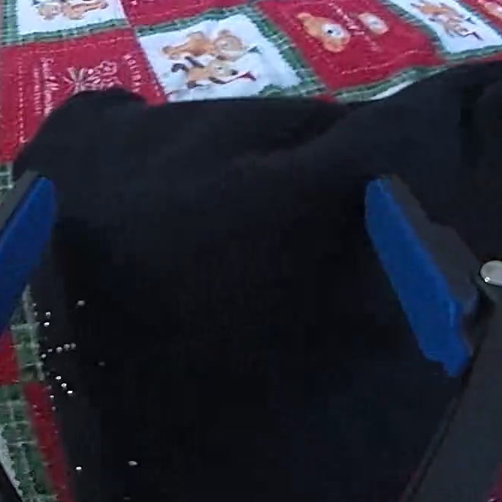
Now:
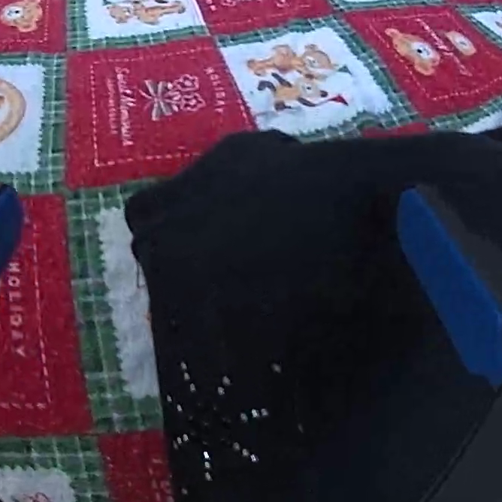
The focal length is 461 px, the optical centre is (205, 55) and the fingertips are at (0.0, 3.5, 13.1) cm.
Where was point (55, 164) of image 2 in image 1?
out of view
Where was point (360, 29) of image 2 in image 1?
[272, 15]
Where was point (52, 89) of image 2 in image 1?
out of view
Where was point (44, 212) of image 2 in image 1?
out of view
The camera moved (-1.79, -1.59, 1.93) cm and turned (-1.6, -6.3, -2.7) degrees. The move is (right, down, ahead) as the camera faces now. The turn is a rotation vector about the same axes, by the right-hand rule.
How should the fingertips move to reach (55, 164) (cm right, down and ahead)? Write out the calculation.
Match in image 1: out of view, so can't triangulate
Depth ~ 18.8 cm
Right of the camera ~ -6.5 cm
Down from the camera ~ 4.7 cm
Offset = (right, down, depth) - fingertips = (-6.5, 4.7, 18.8) - (0.0, 3.5, 13.1) = (-6.5, 1.2, 5.7) cm
Is that point where the fingertips would close? no
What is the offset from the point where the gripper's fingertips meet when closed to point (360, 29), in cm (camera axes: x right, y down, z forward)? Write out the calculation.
Match in image 1: (272, 15)
Lens distortion: too large to triangulate
Depth ~ 27.6 cm
Right of the camera ~ 9.6 cm
Down from the camera ~ -1.6 cm
Offset = (right, down, depth) - fingertips = (9.6, -1.6, 27.6) - (0.0, 3.5, 13.1) = (9.6, -5.1, 14.5) cm
Is that point where the fingertips would close? no
